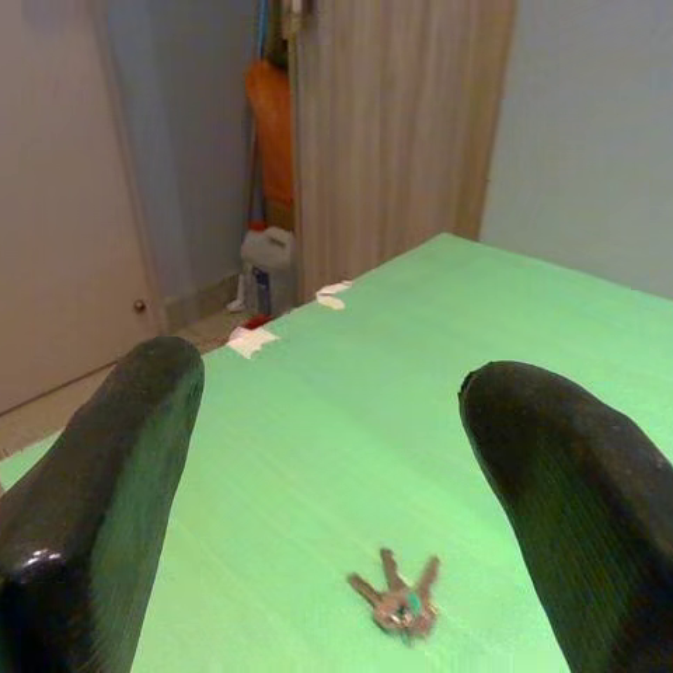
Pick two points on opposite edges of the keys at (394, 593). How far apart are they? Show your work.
Actual span ≈ 4.4 cm
Edges: (353, 588), (431, 599)
Span in the image = sqrt((431 - 353)^2 + (599 - 588)^2) = 79 px
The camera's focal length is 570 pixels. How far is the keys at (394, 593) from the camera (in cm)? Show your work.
Distance = focal length * actual span / span in the image = 570 * 4.4 / 79 = 31.7 cm
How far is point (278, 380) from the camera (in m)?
0.497
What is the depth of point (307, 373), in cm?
50.2
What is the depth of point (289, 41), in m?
0.959
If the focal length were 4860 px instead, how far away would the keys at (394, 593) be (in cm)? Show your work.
Distance = focal length * actual span / span in the image = 4860 * 4.4 / 79 = 270.7 cm
